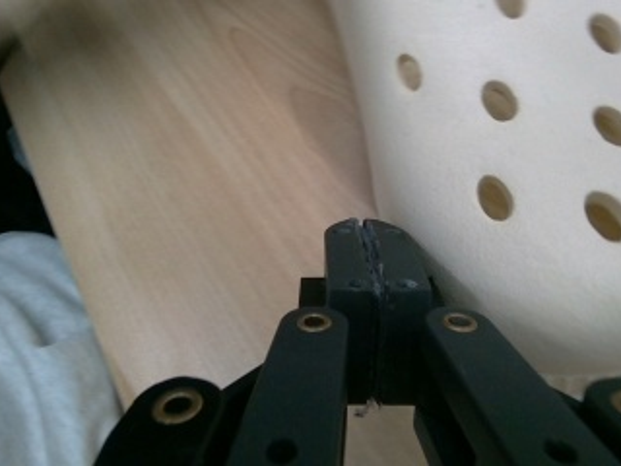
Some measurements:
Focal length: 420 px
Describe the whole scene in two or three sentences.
A black gripper with its jaws closed reaches over a light wood-grain surface. To the right is a large off-white object with round holes in it. Some pale grey fabric is visible beyond the surface's edge at the lower left.
depth of the spot seen at [579, 146]
Round it.
9cm.
What is the depth value of the spot at [20, 171]? Round it.
24cm.
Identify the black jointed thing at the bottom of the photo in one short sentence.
It is the gripper that the camera is mounted on.
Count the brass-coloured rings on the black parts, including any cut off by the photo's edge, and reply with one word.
Four
